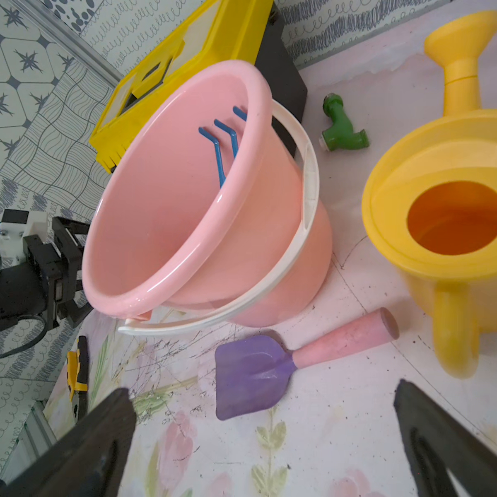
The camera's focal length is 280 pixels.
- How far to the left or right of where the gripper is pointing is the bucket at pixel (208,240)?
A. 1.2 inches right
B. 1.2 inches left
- B
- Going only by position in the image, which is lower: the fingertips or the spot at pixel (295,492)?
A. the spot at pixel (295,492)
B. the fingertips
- A
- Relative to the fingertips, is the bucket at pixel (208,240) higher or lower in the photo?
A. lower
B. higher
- B
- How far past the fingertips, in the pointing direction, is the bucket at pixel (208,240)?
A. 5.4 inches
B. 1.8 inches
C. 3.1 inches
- C
